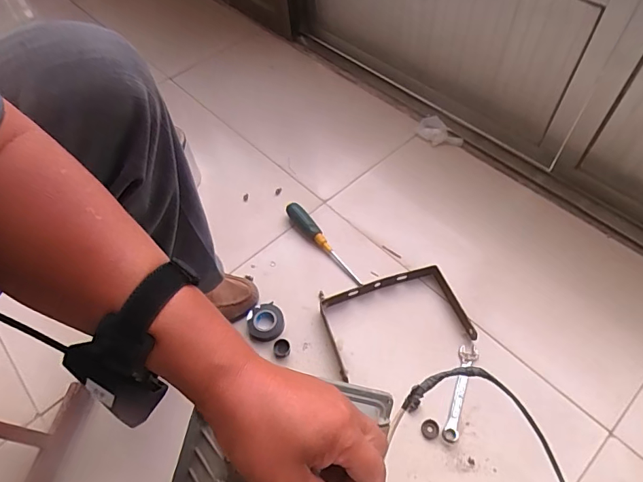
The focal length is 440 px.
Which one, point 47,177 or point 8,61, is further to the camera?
point 8,61

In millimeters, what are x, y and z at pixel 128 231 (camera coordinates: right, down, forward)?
(-129, -7, 292)

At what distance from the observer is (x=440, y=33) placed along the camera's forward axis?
38.86 inches

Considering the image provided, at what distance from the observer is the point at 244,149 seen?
1.021 meters

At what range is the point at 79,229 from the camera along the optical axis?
0.876 feet

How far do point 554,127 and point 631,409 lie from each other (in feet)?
1.593

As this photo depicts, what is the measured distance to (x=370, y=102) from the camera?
3.513ft

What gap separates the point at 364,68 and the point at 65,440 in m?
1.005

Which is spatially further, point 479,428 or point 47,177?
point 479,428

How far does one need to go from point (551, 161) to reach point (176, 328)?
816mm

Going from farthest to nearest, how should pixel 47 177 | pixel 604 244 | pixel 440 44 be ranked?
pixel 440 44, pixel 604 244, pixel 47 177

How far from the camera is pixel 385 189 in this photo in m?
0.906

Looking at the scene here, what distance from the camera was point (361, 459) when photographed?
0.280 m

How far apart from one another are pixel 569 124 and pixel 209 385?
2.594 ft

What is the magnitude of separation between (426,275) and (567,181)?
0.343m

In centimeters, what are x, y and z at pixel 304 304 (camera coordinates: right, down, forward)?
(-2.9, 10.9, 75.1)

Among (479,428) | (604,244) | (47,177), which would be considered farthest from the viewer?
(604,244)

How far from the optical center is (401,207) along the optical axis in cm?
87.6

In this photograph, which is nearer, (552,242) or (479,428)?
(479,428)

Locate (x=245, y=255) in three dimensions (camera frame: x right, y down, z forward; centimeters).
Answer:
(-14.5, 2.8, 82.6)

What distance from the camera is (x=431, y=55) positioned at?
105.4 centimetres

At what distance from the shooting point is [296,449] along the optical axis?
0.860 feet

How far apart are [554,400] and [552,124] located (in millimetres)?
488
